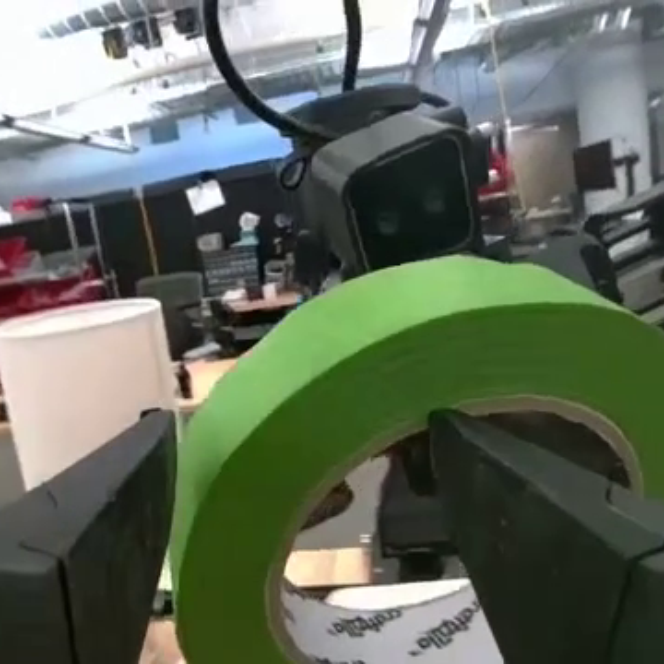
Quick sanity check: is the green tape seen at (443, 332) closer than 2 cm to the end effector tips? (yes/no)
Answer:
No.
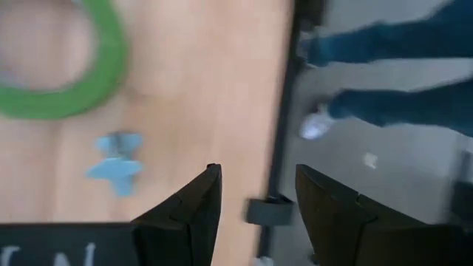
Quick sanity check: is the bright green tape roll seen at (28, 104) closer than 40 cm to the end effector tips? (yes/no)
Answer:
Yes.
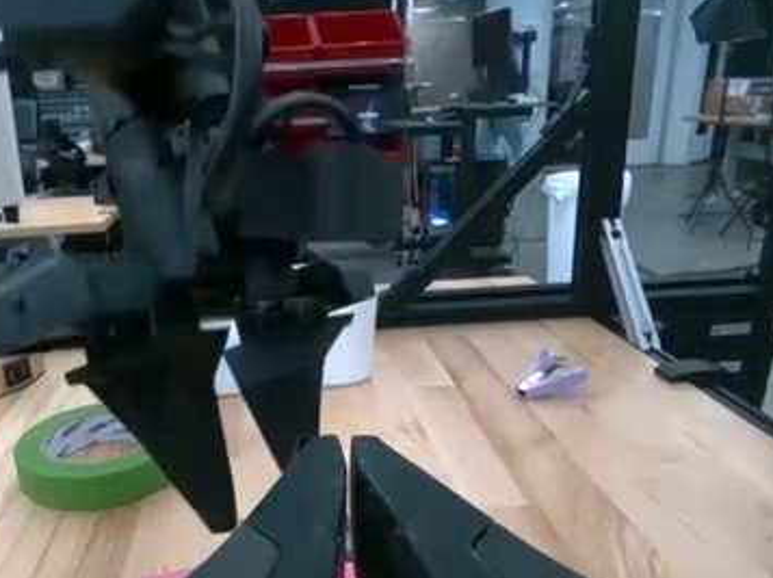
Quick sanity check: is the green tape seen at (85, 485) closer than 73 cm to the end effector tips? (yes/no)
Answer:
Yes.
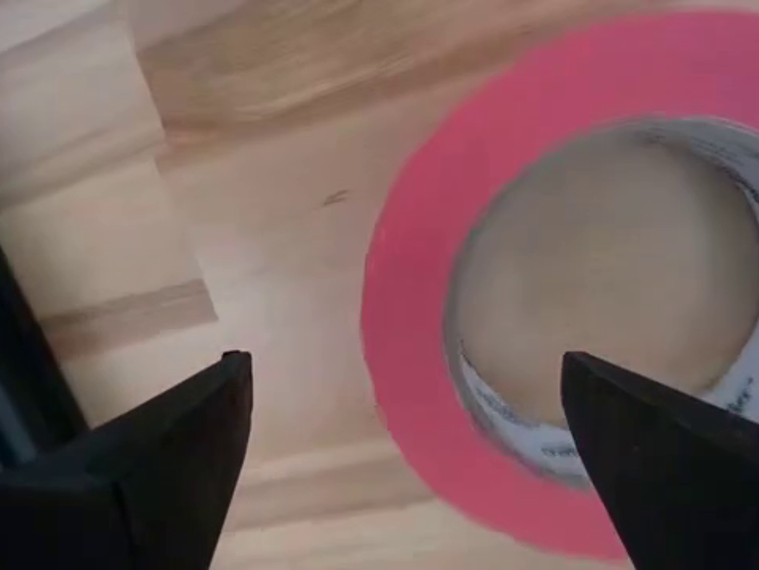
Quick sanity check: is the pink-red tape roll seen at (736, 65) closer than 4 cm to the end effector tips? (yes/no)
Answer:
No.
